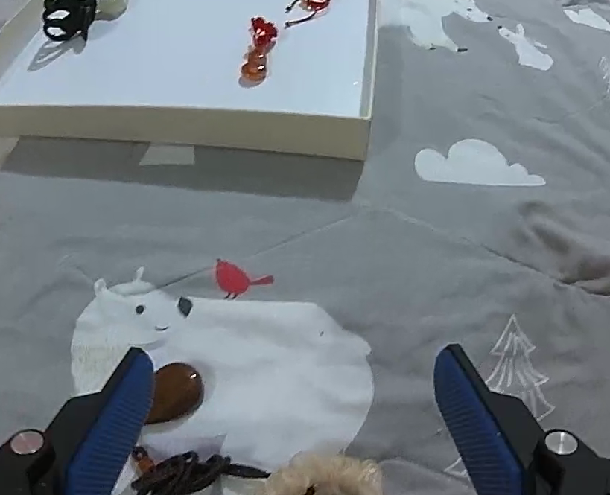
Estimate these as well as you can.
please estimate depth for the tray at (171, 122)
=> The tray at (171, 122) sits about 10.1 inches away.
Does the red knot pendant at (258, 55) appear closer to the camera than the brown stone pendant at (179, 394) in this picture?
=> no
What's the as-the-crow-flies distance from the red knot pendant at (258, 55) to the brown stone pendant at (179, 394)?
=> The distance is about 9.3 inches.
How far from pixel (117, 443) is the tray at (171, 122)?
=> My estimate is 8.1 inches.
